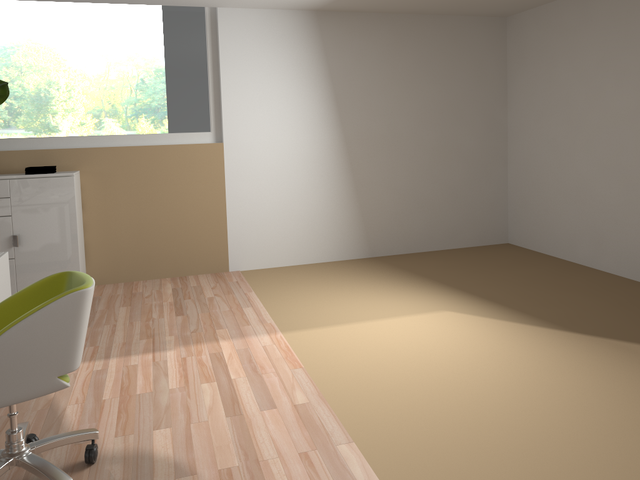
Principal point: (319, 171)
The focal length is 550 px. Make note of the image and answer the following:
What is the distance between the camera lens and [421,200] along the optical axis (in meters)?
6.15

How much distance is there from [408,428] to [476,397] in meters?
0.48

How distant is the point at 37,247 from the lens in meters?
4.69

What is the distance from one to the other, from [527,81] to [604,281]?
232cm

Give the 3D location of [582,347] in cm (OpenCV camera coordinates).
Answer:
(163, 109, 341)

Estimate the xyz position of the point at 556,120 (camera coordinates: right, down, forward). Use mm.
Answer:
(2426, -524, 5642)

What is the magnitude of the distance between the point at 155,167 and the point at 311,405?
3.19 metres

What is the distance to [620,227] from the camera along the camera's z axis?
16.2 feet

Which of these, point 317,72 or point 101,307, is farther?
point 317,72

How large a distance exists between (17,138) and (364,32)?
353cm

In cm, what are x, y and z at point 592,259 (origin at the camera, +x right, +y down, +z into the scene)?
(261, 84, 527)

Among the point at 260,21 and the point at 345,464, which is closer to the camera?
the point at 345,464

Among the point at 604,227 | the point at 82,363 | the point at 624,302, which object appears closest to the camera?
the point at 82,363

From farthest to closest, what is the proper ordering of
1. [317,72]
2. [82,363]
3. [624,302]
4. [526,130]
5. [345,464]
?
[526,130], [317,72], [624,302], [82,363], [345,464]

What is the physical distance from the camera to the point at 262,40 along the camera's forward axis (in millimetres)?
5521

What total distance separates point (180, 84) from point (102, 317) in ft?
7.66

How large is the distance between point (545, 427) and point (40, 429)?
238 centimetres

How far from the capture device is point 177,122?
5435 millimetres

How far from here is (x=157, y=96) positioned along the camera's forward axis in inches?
211

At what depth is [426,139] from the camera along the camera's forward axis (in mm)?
6118

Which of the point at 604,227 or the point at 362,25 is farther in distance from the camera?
the point at 362,25

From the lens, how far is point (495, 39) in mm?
6305

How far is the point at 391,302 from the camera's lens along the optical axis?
14.5 ft
